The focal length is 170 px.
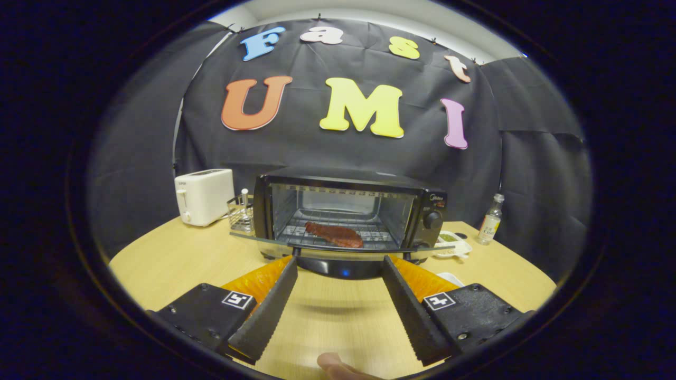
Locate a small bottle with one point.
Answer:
(491, 219)

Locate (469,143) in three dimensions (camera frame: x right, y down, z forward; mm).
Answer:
(668, -297, 675)

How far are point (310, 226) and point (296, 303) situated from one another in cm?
19.4

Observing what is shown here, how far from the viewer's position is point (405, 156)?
0.674 meters

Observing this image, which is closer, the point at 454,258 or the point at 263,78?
the point at 454,258

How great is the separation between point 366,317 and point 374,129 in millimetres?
696

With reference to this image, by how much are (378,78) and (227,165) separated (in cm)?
81.6

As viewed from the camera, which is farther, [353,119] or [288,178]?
[353,119]

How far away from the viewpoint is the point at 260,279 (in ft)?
0.308

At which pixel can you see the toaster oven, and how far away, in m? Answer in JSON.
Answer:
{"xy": [348, 217], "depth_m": 0.474}

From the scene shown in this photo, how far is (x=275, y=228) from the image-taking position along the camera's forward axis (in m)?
0.302

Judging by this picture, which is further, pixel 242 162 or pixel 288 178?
pixel 242 162

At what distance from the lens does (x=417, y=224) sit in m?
0.284

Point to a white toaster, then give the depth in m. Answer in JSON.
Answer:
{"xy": [204, 196], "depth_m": 0.371}

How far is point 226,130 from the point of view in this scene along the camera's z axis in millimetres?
557

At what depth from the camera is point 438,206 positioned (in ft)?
0.900

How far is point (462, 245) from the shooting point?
1.300ft

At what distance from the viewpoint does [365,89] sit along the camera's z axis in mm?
610

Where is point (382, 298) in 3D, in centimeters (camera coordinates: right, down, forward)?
(6.8, 20.9, 23.0)

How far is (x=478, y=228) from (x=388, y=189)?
0.957m

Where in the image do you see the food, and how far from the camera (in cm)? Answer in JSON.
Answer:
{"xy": [335, 234], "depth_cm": 34.3}
